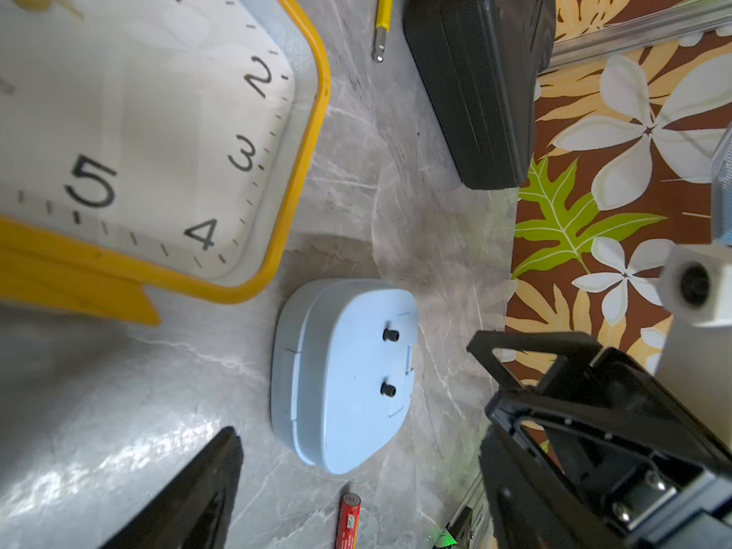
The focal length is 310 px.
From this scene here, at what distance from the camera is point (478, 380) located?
19.01 inches

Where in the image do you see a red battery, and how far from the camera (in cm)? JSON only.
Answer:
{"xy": [348, 520], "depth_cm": 21.3}

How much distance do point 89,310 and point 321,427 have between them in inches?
4.02

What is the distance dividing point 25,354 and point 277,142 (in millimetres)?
99

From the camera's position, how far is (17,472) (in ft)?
0.290

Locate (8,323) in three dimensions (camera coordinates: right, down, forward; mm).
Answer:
(-100, 13, 84)

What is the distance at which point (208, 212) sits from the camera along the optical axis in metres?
0.098

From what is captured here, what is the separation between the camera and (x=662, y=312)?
0.515 m

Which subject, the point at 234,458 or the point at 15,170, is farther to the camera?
the point at 234,458

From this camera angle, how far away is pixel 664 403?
0.154 metres

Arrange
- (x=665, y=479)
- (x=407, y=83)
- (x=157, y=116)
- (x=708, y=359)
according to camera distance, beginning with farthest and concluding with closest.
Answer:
(x=407, y=83), (x=708, y=359), (x=665, y=479), (x=157, y=116)

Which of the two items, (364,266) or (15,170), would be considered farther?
(364,266)

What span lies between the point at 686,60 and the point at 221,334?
0.785 meters

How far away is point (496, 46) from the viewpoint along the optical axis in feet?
0.703

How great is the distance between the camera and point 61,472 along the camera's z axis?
0.096 m

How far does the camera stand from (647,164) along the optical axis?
0.534m

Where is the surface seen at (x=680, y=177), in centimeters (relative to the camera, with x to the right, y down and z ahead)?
(51.1, -14.7, 51.0)

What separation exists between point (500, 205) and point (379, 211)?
0.344 m
